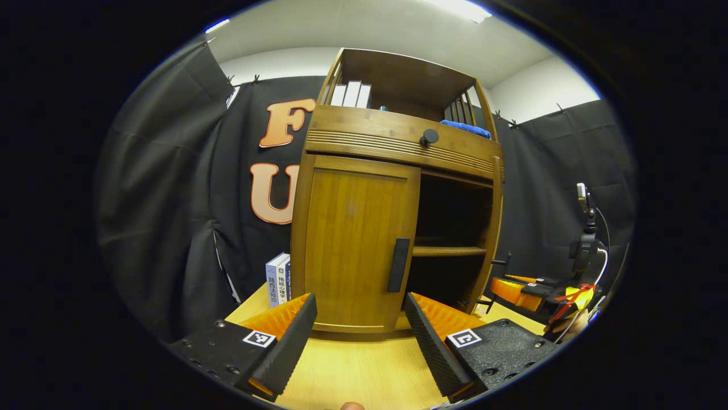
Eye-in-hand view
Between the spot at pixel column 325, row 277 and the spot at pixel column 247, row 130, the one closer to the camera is the spot at pixel column 325, row 277.
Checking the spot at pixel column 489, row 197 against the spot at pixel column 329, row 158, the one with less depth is the spot at pixel column 329, row 158.
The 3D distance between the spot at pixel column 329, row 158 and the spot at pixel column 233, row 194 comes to 28 inches.
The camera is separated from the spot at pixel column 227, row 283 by 29 inches.
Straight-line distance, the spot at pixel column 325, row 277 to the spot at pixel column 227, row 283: 32 inches.
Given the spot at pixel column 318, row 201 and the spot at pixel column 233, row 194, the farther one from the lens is the spot at pixel column 233, row 194.
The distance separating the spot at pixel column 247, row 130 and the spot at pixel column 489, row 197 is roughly 44 inches.
